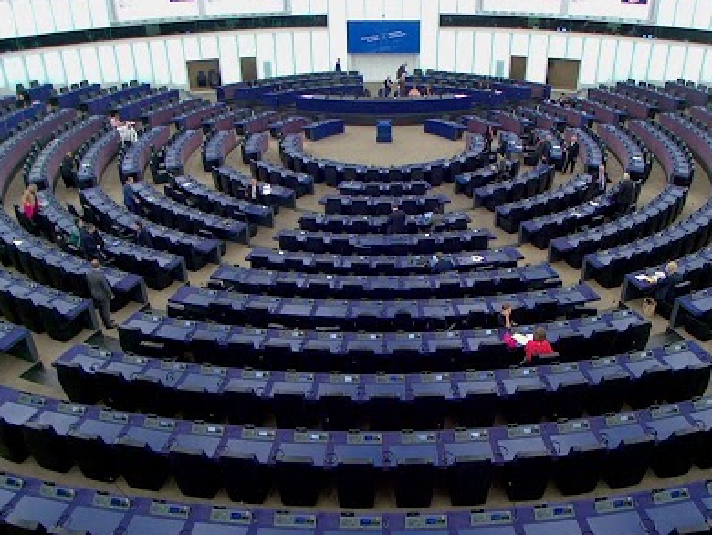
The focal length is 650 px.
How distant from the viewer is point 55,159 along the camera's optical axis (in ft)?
80.6

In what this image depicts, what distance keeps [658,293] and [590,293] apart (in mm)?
1913

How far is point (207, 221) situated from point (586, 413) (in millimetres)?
12575

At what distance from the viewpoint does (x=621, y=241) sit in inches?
721

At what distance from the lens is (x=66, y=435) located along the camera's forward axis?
10.1 metres

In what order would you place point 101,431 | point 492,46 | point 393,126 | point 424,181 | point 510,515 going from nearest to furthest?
1. point 510,515
2. point 101,431
3. point 424,181
4. point 393,126
5. point 492,46

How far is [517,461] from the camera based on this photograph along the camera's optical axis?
9309 mm

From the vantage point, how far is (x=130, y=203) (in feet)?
72.1

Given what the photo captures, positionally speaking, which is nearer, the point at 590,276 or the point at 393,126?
the point at 590,276

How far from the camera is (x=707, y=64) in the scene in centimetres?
3586

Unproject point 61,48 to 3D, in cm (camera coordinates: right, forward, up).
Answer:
(-1575, 3650, 1170)

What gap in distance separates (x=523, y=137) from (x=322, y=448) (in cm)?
2247

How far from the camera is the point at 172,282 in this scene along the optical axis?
17360mm

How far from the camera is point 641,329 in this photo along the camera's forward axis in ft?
42.4

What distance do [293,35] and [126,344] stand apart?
32.2 metres

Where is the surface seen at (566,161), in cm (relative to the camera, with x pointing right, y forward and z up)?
(849, 2609, 424)

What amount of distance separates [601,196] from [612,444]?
13.5 metres

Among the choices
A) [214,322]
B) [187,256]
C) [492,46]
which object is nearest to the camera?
[214,322]

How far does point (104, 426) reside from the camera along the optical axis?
1033 cm

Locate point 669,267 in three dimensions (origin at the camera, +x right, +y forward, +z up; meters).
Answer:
(7.39, 15.08, 0.00)

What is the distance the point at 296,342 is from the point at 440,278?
4.22m

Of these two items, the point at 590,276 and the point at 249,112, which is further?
the point at 249,112
